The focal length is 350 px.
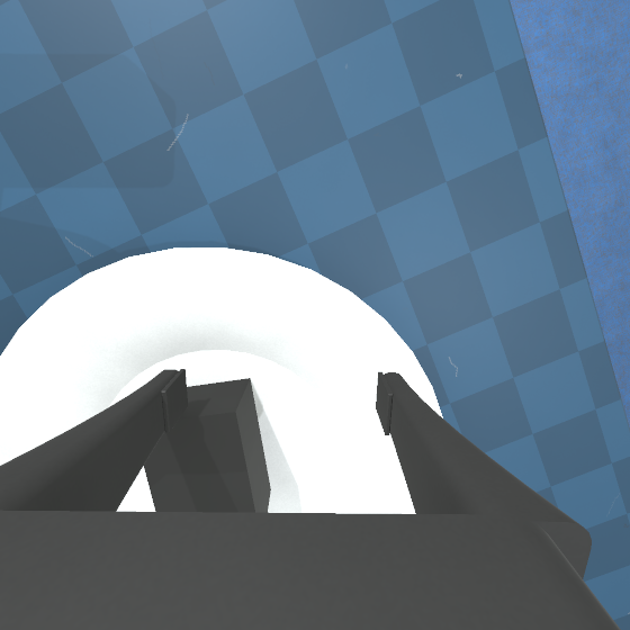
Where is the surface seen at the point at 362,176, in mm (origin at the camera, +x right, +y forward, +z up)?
(20, 147, 58)

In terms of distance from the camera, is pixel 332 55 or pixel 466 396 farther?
pixel 466 396

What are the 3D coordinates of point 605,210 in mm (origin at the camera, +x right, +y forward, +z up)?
(760, 927, 272)

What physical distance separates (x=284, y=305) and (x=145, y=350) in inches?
2.51

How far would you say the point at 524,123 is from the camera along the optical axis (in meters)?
0.144

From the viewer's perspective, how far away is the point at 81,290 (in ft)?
0.460

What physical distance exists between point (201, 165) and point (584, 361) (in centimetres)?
19.1

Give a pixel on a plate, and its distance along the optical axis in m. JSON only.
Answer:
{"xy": [221, 339], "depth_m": 0.153}

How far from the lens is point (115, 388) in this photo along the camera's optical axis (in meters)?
0.158

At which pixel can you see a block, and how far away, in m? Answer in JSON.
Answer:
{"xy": [212, 455], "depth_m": 0.130}

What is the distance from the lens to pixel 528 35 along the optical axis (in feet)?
2.767

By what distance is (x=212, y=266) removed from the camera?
5.50 inches

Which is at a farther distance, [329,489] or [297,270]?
[329,489]

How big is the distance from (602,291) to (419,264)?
1.101 meters

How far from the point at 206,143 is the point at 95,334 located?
0.298ft

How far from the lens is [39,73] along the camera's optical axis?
0.451 feet

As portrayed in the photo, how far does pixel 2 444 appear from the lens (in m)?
0.154

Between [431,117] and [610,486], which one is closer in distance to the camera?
[431,117]

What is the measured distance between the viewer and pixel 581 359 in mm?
165
